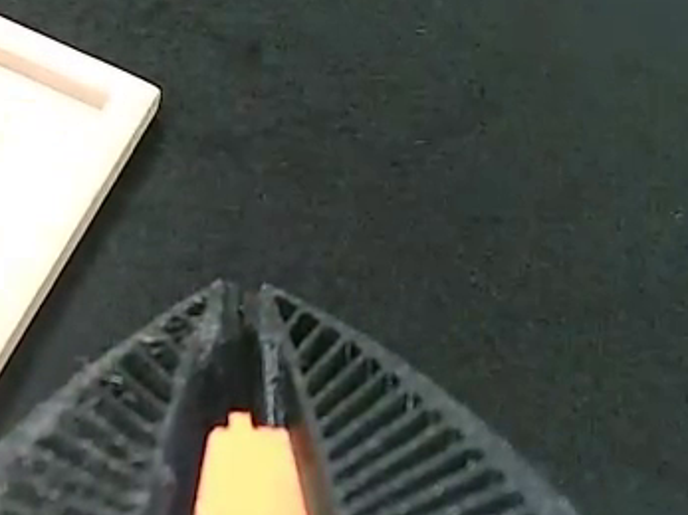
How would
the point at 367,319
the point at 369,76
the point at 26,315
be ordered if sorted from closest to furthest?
the point at 26,315, the point at 367,319, the point at 369,76

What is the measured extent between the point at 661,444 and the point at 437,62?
0.12m

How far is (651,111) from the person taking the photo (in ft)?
0.95

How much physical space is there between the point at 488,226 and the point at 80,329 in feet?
0.36

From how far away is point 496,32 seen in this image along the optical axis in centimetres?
28.6

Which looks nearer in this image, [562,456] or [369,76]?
[562,456]

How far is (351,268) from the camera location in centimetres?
22.3

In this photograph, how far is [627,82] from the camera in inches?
11.54

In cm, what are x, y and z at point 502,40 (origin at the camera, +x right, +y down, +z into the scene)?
(5.1, -6.9, 28.4)

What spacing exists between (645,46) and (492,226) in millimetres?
109

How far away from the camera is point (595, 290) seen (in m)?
0.24

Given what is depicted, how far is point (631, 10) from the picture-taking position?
1.033ft

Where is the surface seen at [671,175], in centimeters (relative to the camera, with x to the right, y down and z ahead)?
(9.9, -2.5, 27.6)

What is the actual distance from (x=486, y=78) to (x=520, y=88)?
1.1 centimetres

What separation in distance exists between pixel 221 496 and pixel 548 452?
7.8cm

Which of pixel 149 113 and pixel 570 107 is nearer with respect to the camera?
pixel 149 113

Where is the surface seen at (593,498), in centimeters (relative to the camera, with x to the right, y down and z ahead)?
(5.6, 5.4, 21.3)

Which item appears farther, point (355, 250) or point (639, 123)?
point (639, 123)

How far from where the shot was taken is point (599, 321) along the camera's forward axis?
0.784ft

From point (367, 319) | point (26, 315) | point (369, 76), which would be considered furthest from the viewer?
point (369, 76)

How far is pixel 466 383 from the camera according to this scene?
0.713ft

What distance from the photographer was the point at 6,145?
20.9cm

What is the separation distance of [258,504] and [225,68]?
4.62 inches
